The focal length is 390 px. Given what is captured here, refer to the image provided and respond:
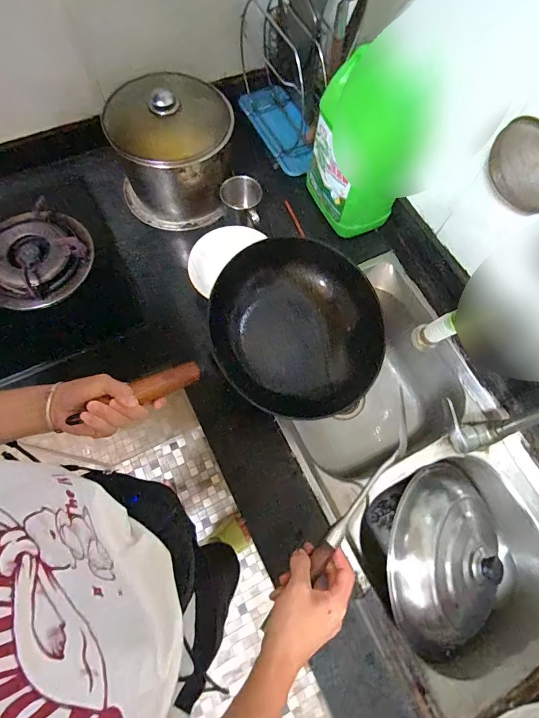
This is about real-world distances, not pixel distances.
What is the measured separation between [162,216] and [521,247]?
67.8 cm

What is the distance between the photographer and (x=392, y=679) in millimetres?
561

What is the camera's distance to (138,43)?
773 mm

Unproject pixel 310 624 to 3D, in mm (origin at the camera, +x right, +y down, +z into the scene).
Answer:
(41, 268, 388)

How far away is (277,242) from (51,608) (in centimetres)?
52.6

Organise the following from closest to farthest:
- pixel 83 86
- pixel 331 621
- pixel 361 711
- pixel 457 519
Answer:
pixel 331 621 → pixel 361 711 → pixel 457 519 → pixel 83 86

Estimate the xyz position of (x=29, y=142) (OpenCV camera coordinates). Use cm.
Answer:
(-49.4, -44.5, 79.4)

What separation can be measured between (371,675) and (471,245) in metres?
0.744

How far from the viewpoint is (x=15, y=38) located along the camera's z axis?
739 millimetres

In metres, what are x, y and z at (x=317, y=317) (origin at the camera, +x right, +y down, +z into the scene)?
(0.080, -0.070, 0.645)

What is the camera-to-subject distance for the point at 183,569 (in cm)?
49.4

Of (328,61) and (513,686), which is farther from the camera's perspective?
(328,61)

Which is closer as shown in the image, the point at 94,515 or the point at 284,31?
the point at 94,515

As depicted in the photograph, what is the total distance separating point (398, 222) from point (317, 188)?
0.186 m

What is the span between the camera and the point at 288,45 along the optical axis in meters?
0.847

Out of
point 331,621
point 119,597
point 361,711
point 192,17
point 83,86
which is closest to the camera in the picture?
point 119,597

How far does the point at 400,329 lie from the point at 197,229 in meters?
0.477

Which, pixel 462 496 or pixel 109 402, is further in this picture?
pixel 462 496

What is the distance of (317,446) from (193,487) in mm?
639

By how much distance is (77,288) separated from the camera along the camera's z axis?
744 mm

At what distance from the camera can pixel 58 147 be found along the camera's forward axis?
0.807 m

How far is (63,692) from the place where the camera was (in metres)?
0.227

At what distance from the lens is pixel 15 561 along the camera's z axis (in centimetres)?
26.6
